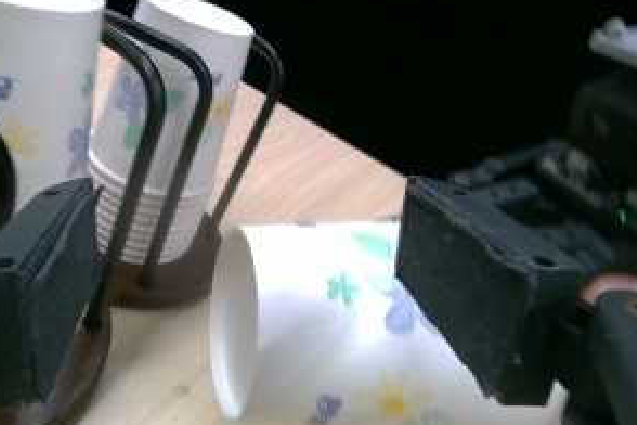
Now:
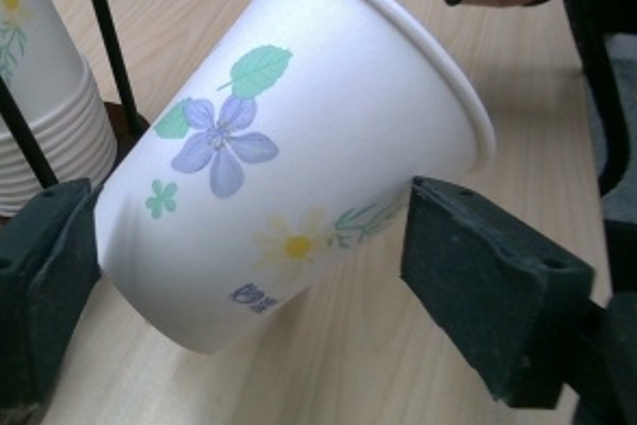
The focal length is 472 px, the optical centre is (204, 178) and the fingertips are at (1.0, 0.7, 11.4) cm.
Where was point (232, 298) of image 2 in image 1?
[319, 400]
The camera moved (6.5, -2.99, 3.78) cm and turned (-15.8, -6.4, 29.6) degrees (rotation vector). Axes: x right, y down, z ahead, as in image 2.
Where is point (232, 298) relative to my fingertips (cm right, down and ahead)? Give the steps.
Same point in image 1: (319, 400)
Lens distortion: small
Corrected for the turn = (319, 400) rotated by (15.8, 6.4, -29.6) degrees = (427, 173)
Parallax in x = 427 - 232 = 195 px
Pixels from centre = 427 - 204 = 223 px
Depth = (focal length * move right - pixels from centre * move ahead) / parallax = (472 * 6.5 - 223 * 3.78) / 195 = (3068 - 842.94) / 195 = 2225.06 / 195 = 11.4 cm
Right of the camera = (x - centre x) * depth / focal length = (232 - 204) * 11.4 / 472 = 0.7 cm
Down from the camera = (y - centre y) * depth / focal length = (298 - 178) * 11.4 / 472 = 2.9 cm
From the fingertips = (right, down, depth) - fingertips = (0.7, 2.9, 11.4) - (1.0, 0.7, 11.4) = (-0.3, 2.2, 0.0) cm
Between the fingers? no
